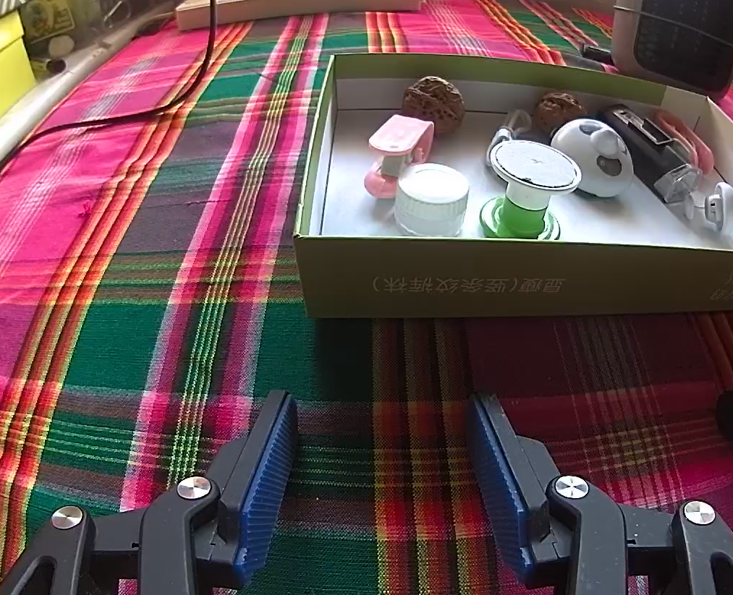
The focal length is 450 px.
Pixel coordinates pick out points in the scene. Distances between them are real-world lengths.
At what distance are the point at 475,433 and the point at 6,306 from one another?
0.653ft

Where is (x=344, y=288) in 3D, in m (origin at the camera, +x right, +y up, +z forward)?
(-0.006, 0.003, 0.132)

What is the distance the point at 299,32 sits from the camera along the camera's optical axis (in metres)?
0.339

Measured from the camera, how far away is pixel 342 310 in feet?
0.459

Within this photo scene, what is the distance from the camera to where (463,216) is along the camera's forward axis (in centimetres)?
16.1

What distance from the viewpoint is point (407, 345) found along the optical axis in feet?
0.464

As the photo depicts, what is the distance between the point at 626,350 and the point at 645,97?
0.575 ft

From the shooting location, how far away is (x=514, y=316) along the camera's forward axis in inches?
5.58

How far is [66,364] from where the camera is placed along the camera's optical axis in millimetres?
138

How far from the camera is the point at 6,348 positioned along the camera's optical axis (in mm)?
141

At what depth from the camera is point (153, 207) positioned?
18.9 cm

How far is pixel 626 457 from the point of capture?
0.113 meters

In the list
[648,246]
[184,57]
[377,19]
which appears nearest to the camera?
[648,246]

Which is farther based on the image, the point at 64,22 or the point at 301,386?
the point at 64,22

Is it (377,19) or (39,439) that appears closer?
(39,439)

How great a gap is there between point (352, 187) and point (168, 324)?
0.309 feet

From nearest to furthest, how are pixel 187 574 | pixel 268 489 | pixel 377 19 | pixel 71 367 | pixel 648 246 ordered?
pixel 187 574
pixel 268 489
pixel 648 246
pixel 71 367
pixel 377 19

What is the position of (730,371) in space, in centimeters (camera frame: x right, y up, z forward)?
(13.9, -2.9, 12.8)

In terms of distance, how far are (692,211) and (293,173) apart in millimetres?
197

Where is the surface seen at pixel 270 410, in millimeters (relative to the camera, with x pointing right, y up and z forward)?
(-24, -29, 109)

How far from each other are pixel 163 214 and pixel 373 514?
15.4 cm

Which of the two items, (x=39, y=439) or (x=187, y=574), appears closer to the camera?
(x=187, y=574)

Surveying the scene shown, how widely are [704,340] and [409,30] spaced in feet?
1.084
